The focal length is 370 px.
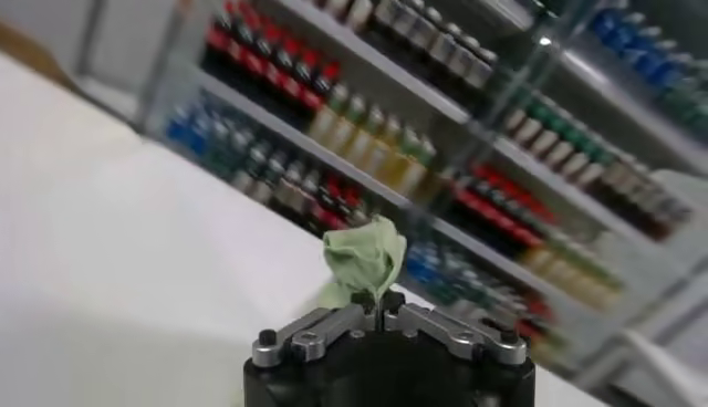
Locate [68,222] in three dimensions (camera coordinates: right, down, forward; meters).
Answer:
(-0.287, 0.013, 0.362)

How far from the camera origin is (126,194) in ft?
1.43

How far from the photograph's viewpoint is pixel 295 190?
4.387 feet

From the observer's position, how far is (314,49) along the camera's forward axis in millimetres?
1382

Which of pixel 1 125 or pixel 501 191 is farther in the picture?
pixel 501 191

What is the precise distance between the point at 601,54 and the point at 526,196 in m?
0.55

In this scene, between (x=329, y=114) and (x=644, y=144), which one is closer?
(x=329, y=114)

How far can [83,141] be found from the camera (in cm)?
46.5

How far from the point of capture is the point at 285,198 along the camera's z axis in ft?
4.43

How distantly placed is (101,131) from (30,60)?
1889 millimetres

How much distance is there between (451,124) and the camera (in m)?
1.36

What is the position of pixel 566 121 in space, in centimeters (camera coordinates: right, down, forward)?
(75.1, -31.2, 127.9)

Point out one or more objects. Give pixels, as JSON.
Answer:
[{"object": "pinched green fabric", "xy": [363, 260]}]

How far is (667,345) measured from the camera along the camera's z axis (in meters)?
2.41

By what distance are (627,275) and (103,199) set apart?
185.5 cm

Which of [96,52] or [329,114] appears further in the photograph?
[96,52]

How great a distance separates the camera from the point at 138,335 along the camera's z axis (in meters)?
0.32

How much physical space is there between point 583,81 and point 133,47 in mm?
1954
